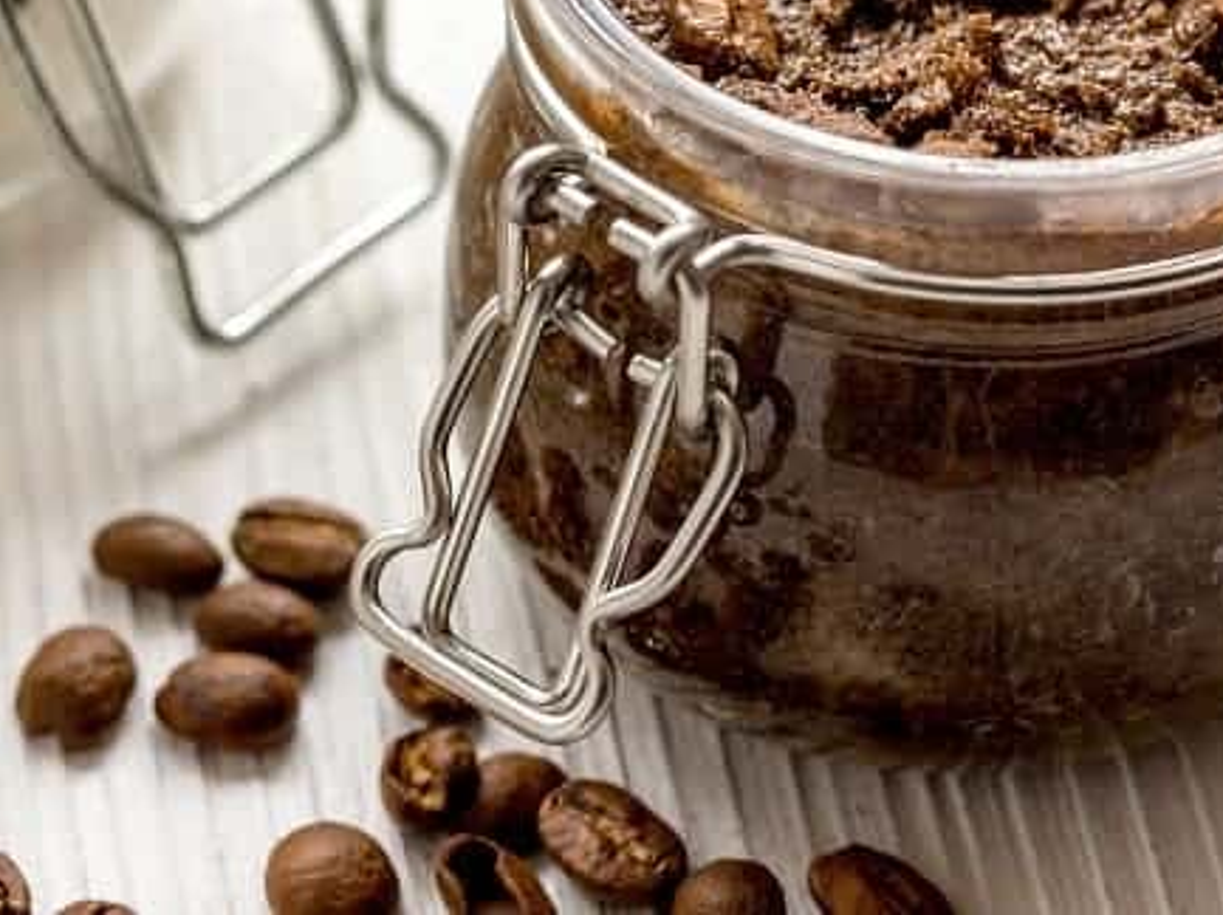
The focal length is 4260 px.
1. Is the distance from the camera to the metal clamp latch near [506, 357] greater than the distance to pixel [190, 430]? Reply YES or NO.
NO
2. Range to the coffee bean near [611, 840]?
355 mm
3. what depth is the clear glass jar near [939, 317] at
324 mm
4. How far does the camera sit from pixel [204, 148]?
432 mm
